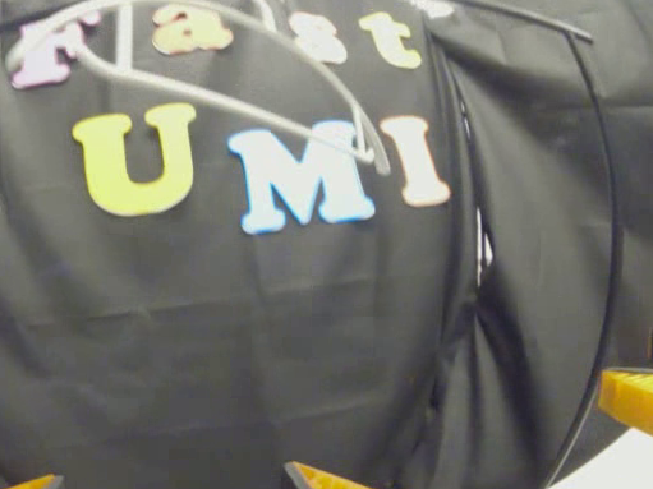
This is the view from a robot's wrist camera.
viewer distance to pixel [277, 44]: 1112 mm
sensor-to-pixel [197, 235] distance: 920 mm
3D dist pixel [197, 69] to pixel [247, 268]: 635 mm
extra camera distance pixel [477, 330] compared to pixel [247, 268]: 197 mm
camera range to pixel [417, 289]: 1133 mm
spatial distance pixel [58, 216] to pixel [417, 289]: 965 mm
